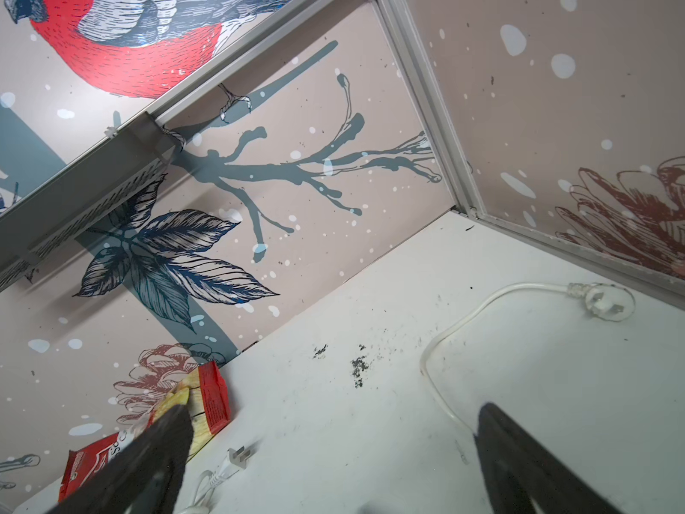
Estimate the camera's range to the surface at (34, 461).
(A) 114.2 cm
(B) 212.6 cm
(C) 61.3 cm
C
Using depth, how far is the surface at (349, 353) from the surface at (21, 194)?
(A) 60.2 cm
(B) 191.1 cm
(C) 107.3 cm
A
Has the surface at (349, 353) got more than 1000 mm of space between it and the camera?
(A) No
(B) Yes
A
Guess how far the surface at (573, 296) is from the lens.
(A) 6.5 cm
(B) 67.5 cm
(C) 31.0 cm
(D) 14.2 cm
C
